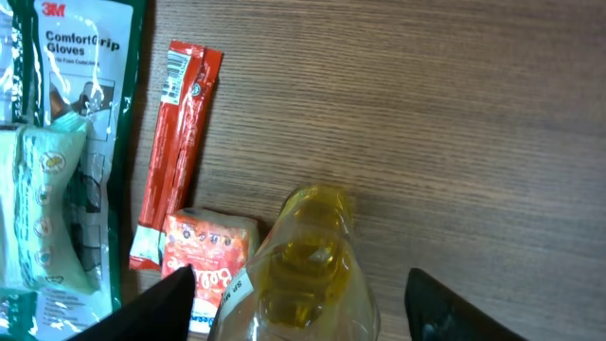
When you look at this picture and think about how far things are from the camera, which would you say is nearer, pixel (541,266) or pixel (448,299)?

pixel (448,299)

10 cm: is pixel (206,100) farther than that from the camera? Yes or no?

yes

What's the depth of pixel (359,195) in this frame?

19.7 cm

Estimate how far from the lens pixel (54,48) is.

19.5 cm

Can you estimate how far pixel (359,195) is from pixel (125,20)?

18.4 cm

